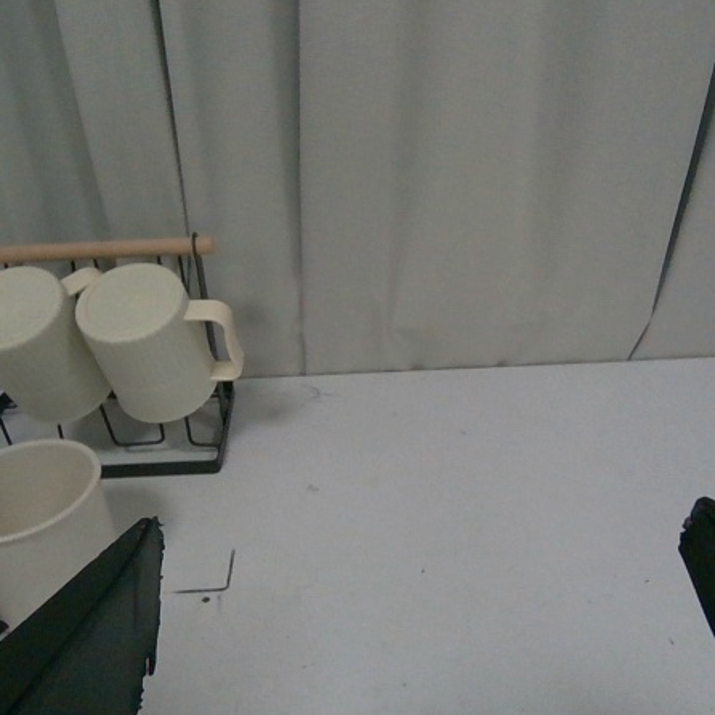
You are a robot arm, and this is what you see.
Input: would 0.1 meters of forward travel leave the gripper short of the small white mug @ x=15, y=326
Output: yes
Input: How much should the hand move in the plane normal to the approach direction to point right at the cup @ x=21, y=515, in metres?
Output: To center the cup @ x=21, y=515 on the tool axis, the gripper moves 0.225 meters to the left and 0.222 meters down.
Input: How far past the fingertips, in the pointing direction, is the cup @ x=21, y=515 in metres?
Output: I'd say 0.244 meters.
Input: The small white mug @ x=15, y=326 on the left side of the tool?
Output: yes
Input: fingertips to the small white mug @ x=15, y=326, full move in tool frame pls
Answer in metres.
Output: The gripper should go 0.229 meters to the left, 0.112 meters down and 0.306 meters forward.
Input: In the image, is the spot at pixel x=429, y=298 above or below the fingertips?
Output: The spot at pixel x=429, y=298 appears above the fingertips in the image.
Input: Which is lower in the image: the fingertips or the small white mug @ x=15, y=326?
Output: In the image, the fingertips appear lower than the small white mug @ x=15, y=326.
